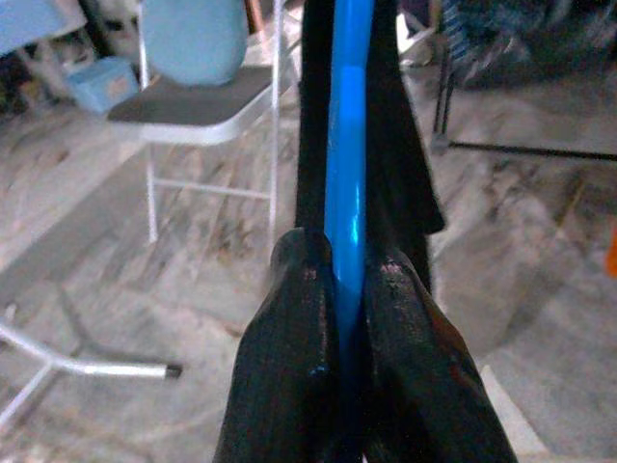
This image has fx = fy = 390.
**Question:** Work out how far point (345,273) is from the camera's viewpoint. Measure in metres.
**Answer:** 0.074 m.

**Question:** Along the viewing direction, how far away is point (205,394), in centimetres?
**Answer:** 81.0 cm.

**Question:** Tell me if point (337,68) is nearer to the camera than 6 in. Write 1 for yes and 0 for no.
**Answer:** 1

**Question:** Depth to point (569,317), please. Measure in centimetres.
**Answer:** 82.5 cm.

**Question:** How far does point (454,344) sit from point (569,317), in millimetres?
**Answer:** 942 mm.

